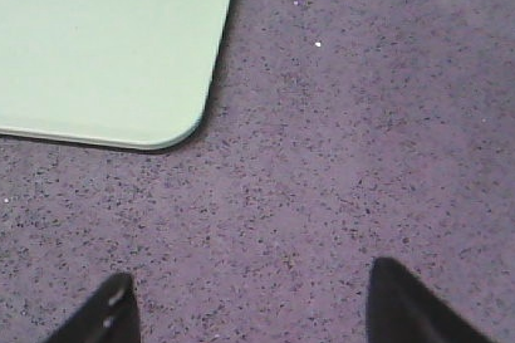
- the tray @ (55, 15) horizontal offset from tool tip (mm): left 150
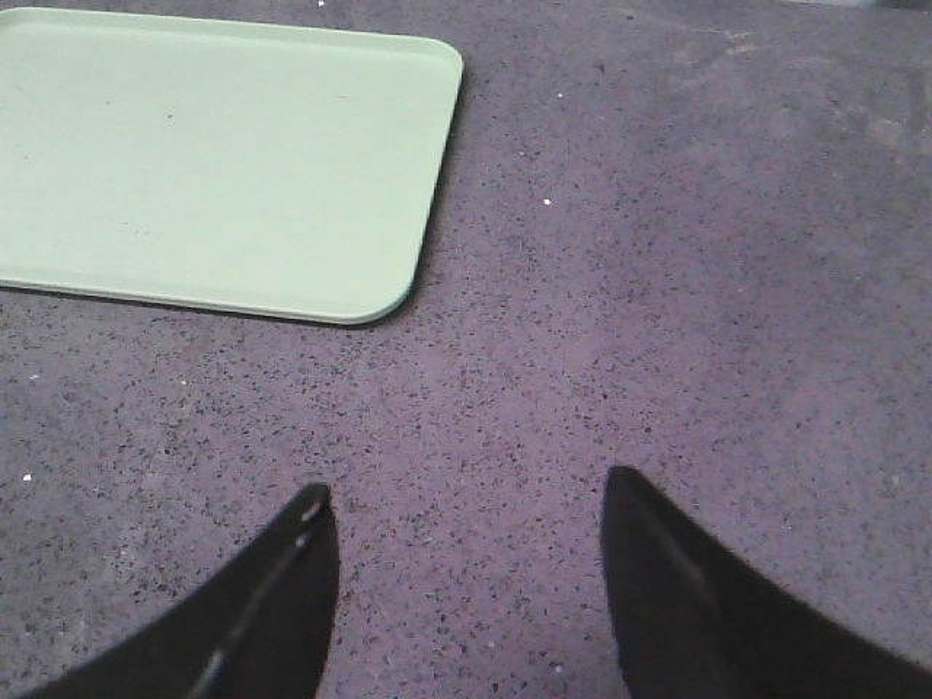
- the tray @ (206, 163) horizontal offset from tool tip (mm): left 172
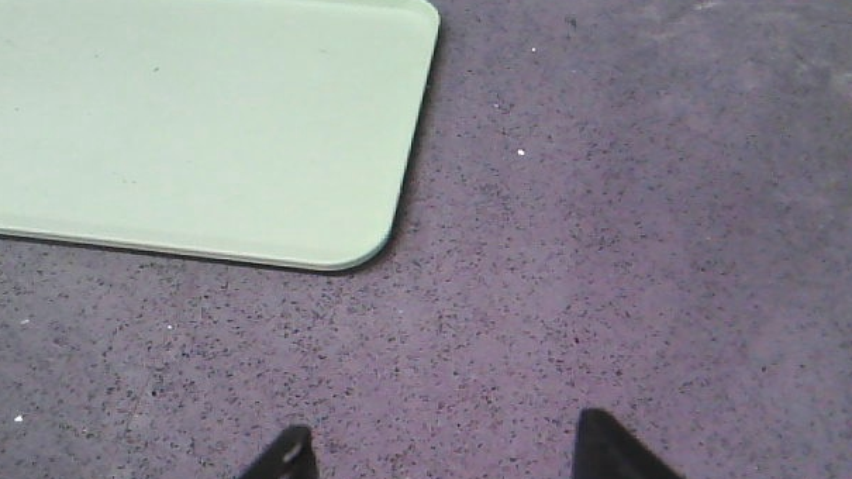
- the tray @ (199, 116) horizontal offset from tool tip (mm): left 166
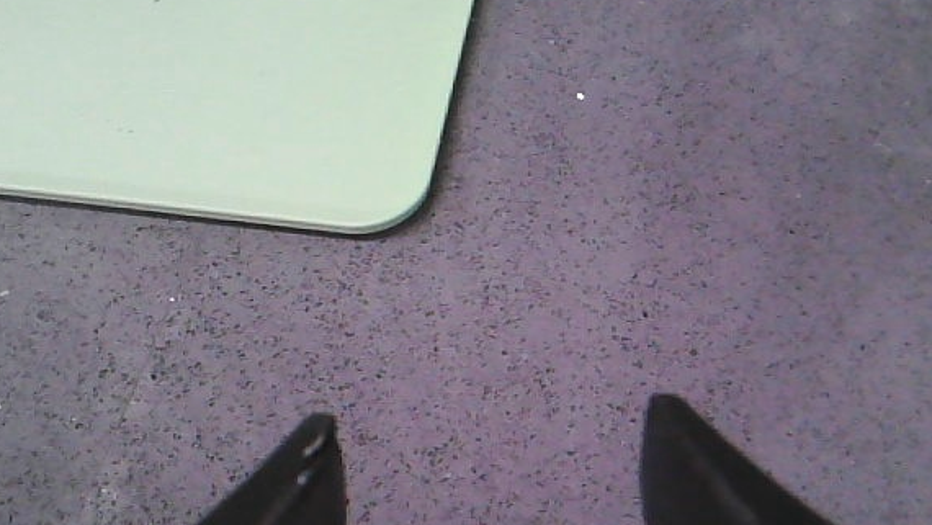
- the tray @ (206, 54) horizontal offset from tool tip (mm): left 166
